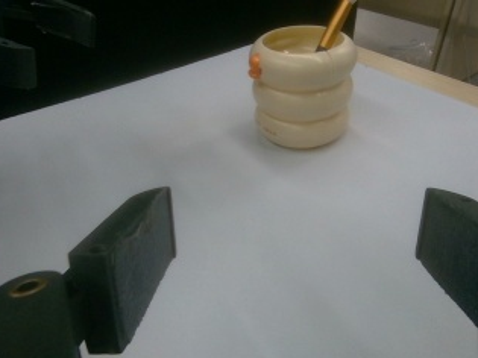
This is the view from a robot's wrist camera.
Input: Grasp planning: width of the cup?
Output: 9.5 centimeters
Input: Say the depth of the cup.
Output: 29.5 centimeters
